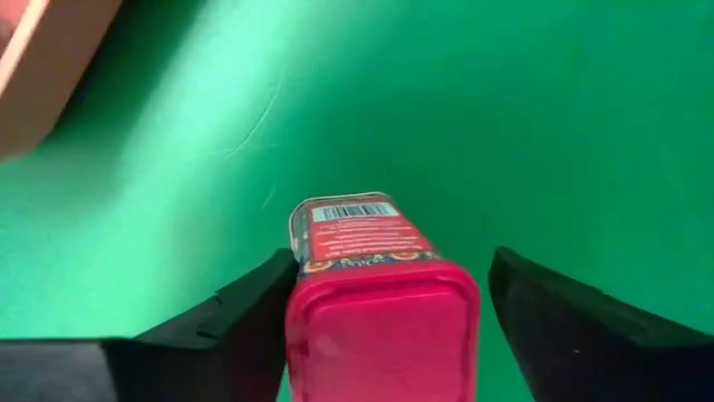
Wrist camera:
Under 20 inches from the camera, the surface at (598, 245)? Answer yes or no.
yes
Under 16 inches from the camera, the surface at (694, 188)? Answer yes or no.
yes
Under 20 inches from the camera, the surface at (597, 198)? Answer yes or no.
yes
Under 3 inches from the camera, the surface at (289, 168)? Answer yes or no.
no
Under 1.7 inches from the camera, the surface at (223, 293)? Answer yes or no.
no
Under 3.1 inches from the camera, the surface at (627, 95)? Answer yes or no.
no
